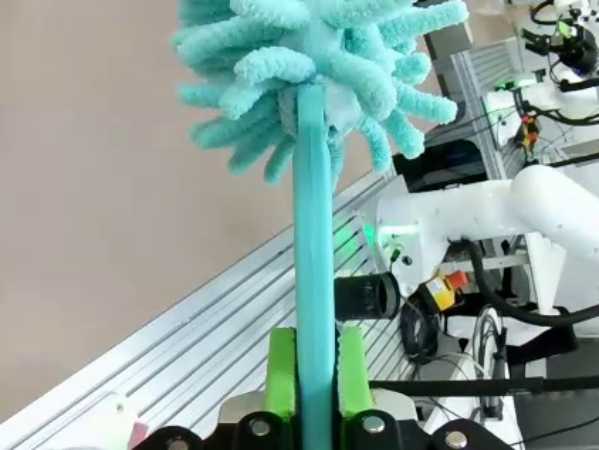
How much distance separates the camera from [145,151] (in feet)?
1.495

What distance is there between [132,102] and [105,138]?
48 millimetres

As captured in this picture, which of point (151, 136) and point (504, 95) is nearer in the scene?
point (151, 136)

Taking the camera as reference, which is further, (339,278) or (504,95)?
(504,95)

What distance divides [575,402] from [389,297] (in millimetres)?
3140

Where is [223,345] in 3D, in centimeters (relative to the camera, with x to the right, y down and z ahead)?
(-10.3, 16.6, 69.1)

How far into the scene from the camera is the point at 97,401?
522mm

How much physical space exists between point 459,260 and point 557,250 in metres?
1.563

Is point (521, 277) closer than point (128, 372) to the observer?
No

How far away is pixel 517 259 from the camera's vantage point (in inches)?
82.98

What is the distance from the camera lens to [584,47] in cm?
87.1

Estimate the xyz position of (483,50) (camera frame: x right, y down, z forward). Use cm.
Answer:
(81.9, -76.5, 209.6)

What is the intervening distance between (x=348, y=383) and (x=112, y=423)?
49.5cm

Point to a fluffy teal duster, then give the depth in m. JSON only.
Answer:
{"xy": [295, 3], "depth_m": 0.113}

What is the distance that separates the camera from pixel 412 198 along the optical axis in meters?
1.031

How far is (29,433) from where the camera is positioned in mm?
453

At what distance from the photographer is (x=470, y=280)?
1.165 meters

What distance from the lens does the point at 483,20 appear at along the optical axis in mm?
1974
